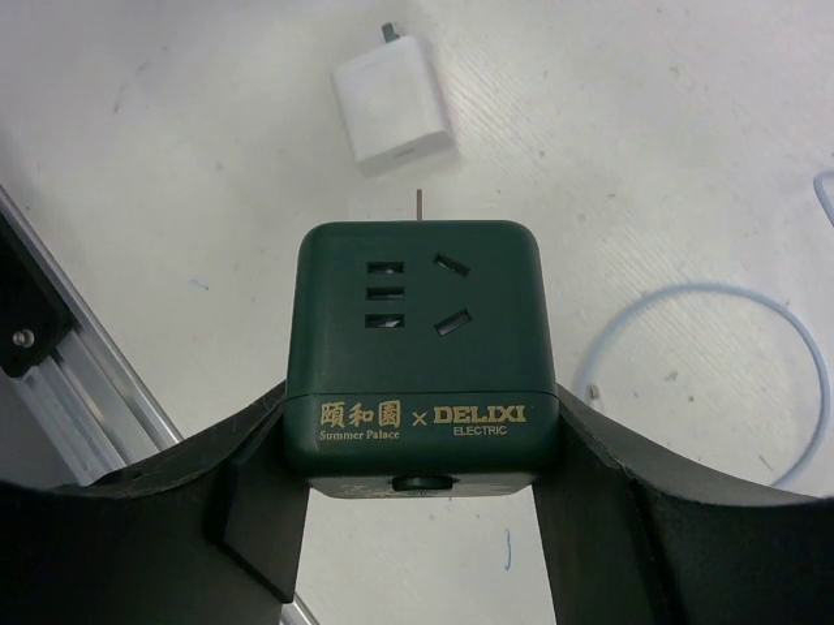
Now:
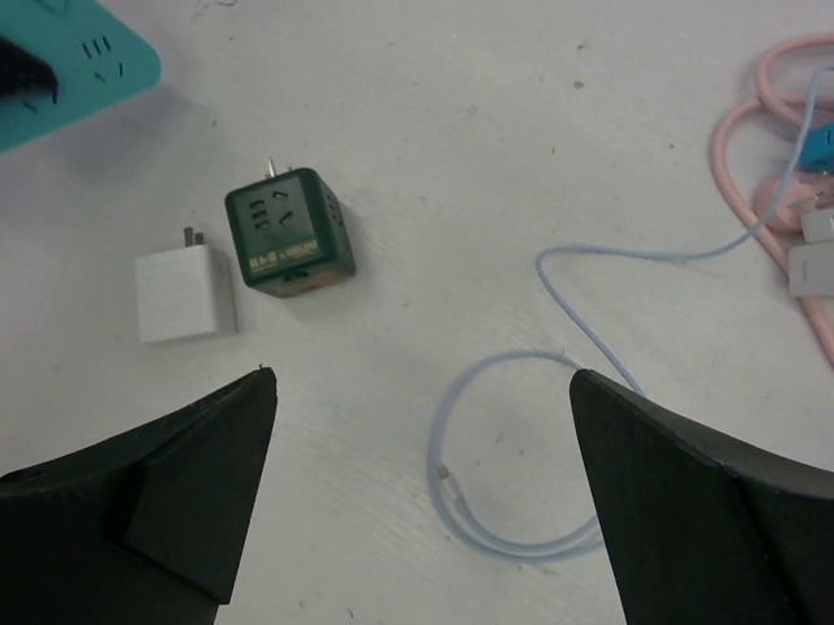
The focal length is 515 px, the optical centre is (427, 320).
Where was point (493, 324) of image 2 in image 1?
[708, 247]
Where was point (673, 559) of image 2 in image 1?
on the gripper
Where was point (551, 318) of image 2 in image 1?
[786, 259]
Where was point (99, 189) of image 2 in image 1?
out of view
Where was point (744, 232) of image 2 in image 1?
out of view
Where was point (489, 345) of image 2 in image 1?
[695, 269]
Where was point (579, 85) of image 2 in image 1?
out of view
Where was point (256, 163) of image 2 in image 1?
out of view
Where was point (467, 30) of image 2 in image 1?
out of view
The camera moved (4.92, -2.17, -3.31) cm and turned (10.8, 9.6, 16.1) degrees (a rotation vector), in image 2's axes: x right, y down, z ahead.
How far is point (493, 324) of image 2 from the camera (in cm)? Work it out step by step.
Match in image 1: (708, 247)
Lens distortion: small
Corrected for the turn = (708, 247) rotated by (-10.8, -9.6, -16.1) degrees = (586, 288)
Parallax in x = 586 - 493 = 93 px
Pixels from centre = 586 - 427 = 159 px
Depth = (focal length * move right - pixels from centre * move ahead) / parallax = (515 * 4.92 - 159 * (-3.31)) / 93 = (2533.8 - (-526.29)) / 93 = 3060.09 / 93 = 32.9 cm
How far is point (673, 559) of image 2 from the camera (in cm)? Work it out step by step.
Match in image 1: it moves with the camera, so can't triangulate
Estimated depth: about 9.0 cm
